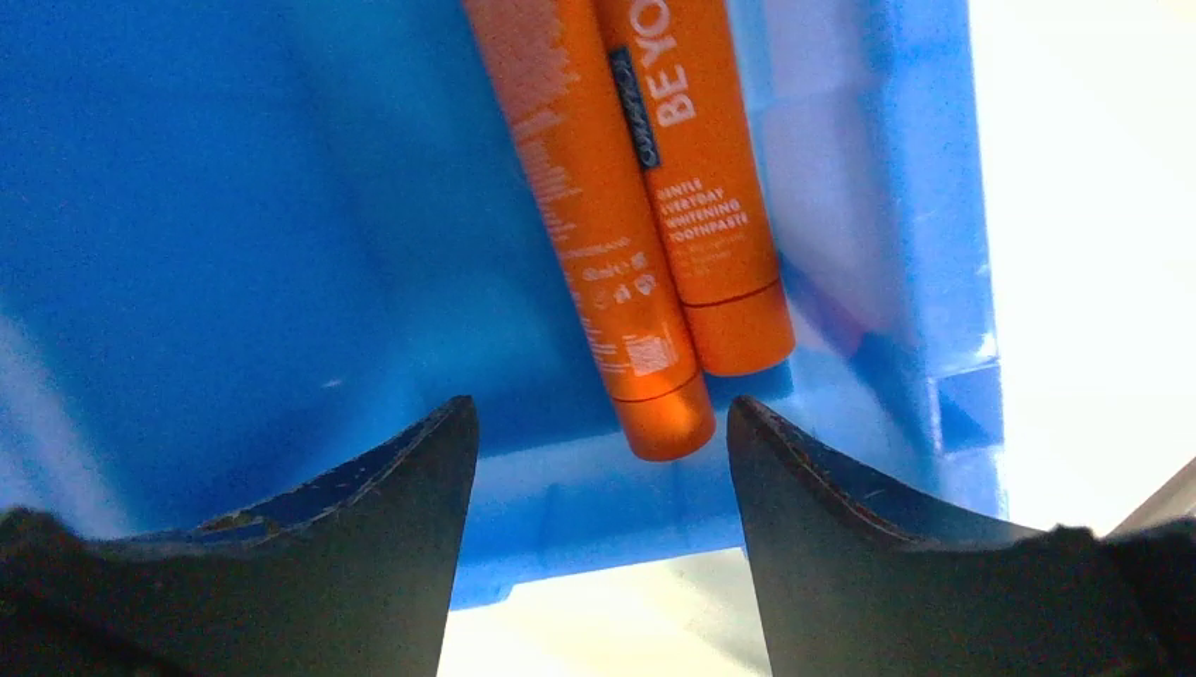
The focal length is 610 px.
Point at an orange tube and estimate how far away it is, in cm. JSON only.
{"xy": [538, 34], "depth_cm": 13.9}
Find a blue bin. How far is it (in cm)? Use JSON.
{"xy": [279, 275], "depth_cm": 15.6}
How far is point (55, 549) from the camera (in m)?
0.040
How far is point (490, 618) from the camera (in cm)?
24.3
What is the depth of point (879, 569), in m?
0.069
